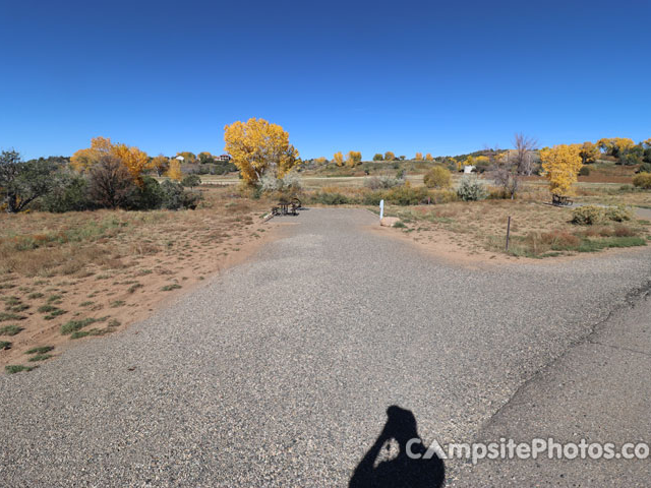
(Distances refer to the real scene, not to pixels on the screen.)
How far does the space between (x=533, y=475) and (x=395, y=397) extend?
1.36m

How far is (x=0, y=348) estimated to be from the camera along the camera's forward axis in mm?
4968

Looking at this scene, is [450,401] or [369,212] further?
[369,212]

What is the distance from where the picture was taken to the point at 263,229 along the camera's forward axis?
16.4m

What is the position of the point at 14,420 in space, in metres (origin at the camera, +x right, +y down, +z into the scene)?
(-3.25, 1.85, 3.37)

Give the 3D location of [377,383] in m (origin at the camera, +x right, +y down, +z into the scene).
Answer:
(0.63, 1.69, 3.81)

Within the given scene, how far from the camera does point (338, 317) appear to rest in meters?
5.77

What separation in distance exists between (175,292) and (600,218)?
62.9 ft

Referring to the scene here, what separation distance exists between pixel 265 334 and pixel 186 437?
2.18 metres

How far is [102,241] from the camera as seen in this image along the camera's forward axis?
43.3 ft

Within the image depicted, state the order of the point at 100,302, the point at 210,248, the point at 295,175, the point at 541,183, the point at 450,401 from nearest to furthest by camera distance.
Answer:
the point at 450,401
the point at 100,302
the point at 210,248
the point at 295,175
the point at 541,183

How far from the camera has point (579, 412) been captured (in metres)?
3.21

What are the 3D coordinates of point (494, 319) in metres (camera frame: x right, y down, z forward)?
(2.97, 1.33, 5.51)

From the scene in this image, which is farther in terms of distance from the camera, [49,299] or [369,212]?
[369,212]

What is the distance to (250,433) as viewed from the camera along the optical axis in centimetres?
312

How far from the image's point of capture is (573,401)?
11.1ft

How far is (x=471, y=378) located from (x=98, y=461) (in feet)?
12.9

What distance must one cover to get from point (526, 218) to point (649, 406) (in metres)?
19.0

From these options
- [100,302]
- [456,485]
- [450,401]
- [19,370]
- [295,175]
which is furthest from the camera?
[295,175]

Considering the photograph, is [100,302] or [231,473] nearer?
[231,473]

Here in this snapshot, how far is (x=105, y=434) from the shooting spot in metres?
3.12

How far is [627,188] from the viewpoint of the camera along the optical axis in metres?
40.3

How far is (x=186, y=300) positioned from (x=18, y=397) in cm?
324
